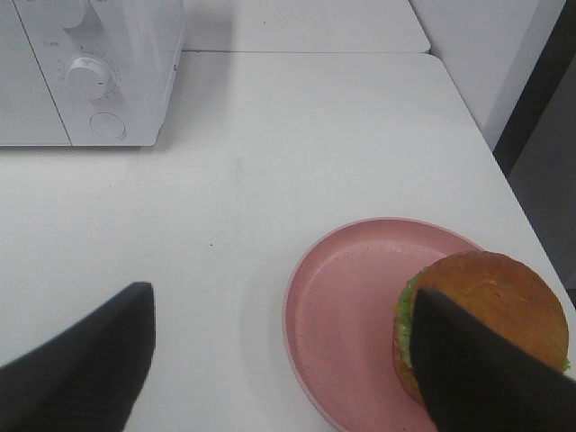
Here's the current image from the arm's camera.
Does the end effector have to travel left to line up with the round pink plate at [346, 314]? (yes/no)
Answer:
No.
How far are the pincers' tips from the glossy domed burger at [490, 310]? A rough figure will do. Write numbers in words.
Answer:
Twenty-one centimetres.
find the forward offset of the round pink plate at [346, 314] from the fingertips along the gripper's axis
A rough figure will do. Write numbers in words.
Answer:
Twenty-two centimetres.
